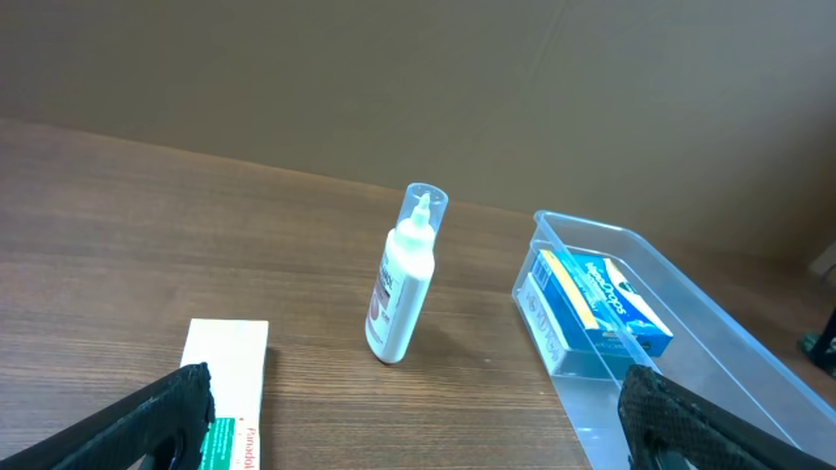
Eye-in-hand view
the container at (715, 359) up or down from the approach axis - Down.
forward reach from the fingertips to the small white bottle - 0.18 metres.
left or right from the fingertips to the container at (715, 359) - Right.
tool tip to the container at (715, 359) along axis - 0.20 metres.
